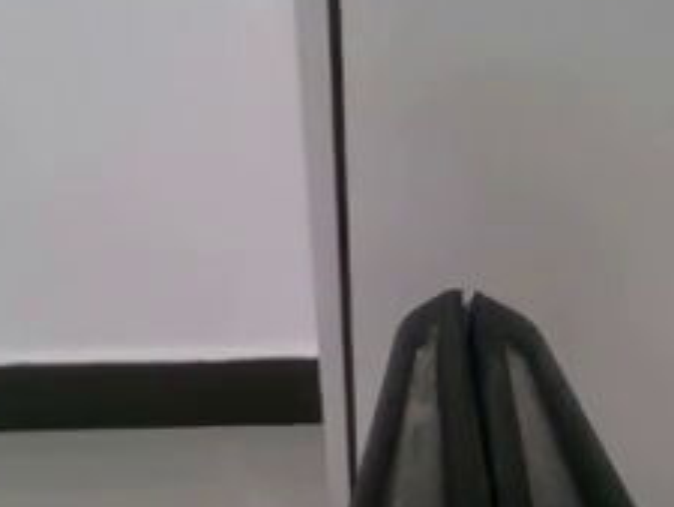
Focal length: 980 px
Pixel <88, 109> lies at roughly 66.1 centimeters from the camera.
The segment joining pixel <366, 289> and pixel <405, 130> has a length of 6.7 centimeters.
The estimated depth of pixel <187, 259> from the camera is 73.9 centimeters.
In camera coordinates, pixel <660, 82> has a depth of 31.0 centimeters.
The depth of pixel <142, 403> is 81.7 centimeters.
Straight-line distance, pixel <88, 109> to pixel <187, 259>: 13.4 centimeters.
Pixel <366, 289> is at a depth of 35.8 centimeters.
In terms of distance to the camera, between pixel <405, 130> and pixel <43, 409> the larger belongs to pixel <43, 409>.
